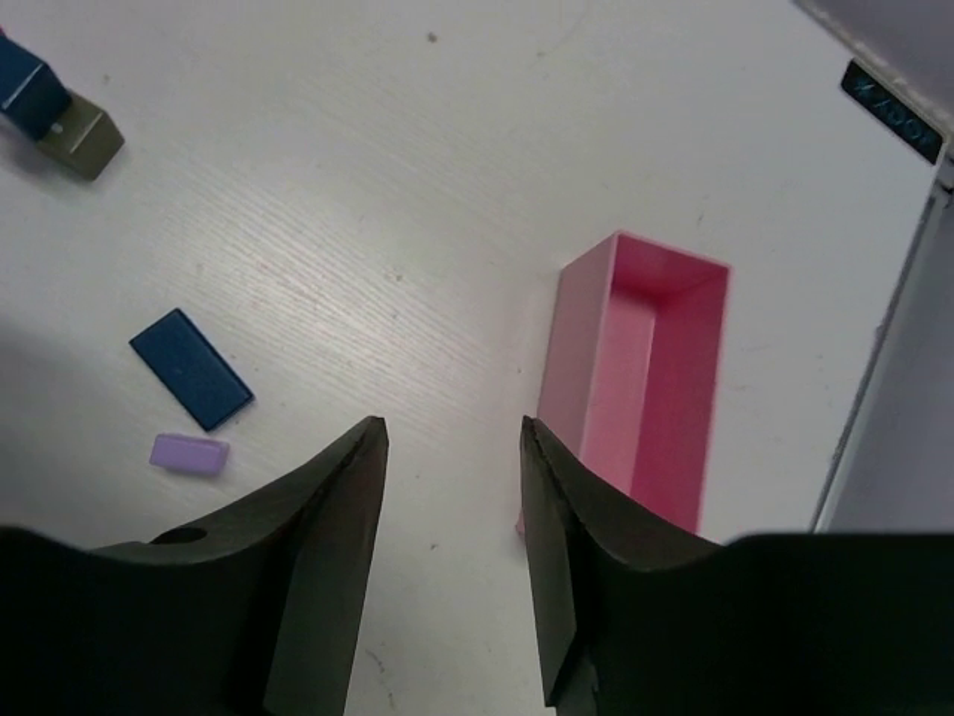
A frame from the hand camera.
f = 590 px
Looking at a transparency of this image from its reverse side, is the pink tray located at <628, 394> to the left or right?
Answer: left
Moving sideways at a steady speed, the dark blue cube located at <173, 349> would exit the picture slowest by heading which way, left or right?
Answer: right
